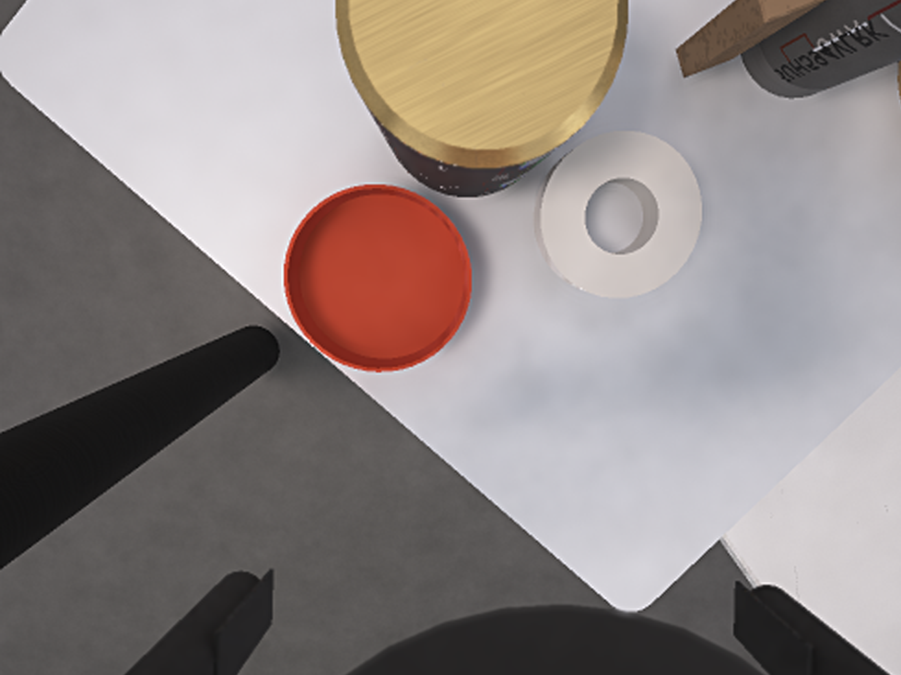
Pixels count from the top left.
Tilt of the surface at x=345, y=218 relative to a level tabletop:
0°
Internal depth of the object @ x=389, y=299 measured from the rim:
15 millimeters
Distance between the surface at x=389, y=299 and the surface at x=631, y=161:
120 millimeters
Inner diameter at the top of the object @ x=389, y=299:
76 millimeters
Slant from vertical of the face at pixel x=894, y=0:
0°
